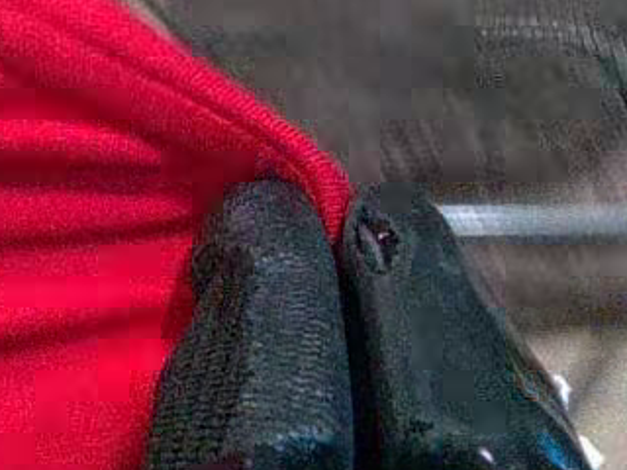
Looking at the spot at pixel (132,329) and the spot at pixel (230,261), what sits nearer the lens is the spot at pixel (230,261).
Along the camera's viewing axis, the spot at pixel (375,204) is 8 centimetres out.
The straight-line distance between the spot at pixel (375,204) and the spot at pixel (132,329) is 4 centimetres.
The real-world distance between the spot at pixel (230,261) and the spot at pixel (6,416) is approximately 4 centimetres.
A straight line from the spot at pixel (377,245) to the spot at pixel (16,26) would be 5 centimetres long.
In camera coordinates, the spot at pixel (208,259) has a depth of 8 centimetres.
